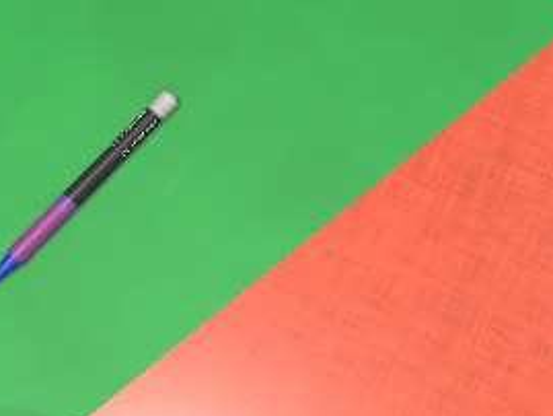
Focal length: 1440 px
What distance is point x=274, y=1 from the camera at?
around 51.6 cm
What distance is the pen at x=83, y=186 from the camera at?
around 49.3 cm
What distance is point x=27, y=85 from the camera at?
around 51.1 cm
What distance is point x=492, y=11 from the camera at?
around 51.1 cm
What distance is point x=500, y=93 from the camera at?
around 50.2 cm
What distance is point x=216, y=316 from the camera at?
around 48.5 cm
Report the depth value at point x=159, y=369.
around 48.1 cm
